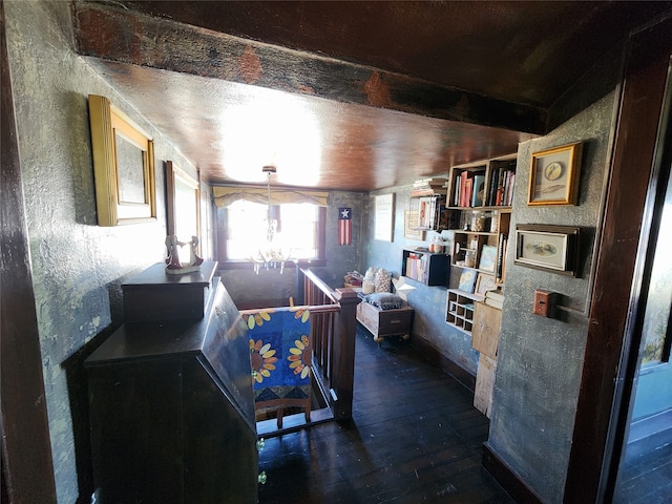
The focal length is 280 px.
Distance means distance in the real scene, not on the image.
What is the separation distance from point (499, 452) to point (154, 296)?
2096 millimetres

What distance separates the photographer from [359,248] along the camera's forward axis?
5.08 meters

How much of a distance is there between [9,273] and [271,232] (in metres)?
2.68

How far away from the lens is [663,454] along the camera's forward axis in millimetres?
1965

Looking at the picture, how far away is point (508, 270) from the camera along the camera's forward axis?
165cm

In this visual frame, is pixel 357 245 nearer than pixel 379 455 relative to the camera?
No

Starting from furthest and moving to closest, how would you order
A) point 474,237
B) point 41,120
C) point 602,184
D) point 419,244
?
point 419,244, point 474,237, point 602,184, point 41,120

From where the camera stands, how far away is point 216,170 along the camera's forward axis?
3.03 meters

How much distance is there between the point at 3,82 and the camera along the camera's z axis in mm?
532

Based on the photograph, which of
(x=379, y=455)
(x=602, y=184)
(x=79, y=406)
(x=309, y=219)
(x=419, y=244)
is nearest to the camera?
(x=79, y=406)

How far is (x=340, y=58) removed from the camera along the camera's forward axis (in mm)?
986

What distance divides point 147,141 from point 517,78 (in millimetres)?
1631

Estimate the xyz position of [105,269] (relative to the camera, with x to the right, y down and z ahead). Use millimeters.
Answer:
(-785, 59, 947)

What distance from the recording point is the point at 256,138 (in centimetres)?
165

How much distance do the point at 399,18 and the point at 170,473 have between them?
63.4 inches

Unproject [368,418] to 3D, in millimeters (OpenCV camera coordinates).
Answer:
(257, 1337, 2234)

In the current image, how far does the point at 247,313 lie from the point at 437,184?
2.27 metres

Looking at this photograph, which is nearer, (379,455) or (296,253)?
(379,455)

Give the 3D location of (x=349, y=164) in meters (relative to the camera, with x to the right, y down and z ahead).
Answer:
(0.12, -0.78, 2.46)

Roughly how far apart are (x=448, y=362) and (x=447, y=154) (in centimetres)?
216

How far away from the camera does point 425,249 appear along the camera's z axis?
10.9ft

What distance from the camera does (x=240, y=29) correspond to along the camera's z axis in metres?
0.85
